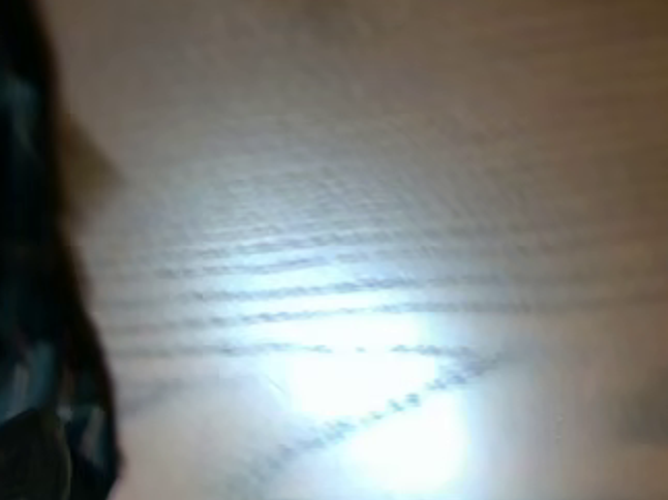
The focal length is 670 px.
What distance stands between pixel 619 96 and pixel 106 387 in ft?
0.596

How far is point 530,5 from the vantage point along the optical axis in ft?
0.561

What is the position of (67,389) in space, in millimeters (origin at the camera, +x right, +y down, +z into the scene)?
(-82, 43, 217)

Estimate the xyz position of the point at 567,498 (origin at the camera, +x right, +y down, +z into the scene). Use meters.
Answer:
(0.081, 0.086, 0.230)

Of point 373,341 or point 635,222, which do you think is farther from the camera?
point 373,341

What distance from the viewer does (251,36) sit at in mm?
180

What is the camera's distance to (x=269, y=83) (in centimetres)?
18.5

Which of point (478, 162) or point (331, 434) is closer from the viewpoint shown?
point (478, 162)

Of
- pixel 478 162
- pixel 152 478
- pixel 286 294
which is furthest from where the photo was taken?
pixel 152 478

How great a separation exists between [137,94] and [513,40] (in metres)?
0.104

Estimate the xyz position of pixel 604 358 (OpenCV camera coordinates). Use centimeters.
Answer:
(8.6, 3.5, 20.8)

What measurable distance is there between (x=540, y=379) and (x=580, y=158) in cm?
7.3

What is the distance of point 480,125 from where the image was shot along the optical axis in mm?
184

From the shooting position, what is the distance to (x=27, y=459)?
91 millimetres

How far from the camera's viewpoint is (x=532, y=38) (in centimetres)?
17.4

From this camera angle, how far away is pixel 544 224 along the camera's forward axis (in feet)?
0.634

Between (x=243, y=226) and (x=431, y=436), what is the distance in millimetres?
94

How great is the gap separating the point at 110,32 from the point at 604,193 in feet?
0.475

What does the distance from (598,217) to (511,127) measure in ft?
0.126

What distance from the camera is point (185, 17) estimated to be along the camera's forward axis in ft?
0.590

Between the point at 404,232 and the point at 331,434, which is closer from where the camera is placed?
the point at 404,232

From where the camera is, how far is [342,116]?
0.186m

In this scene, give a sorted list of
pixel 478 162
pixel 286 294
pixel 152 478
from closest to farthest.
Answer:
pixel 478 162, pixel 286 294, pixel 152 478
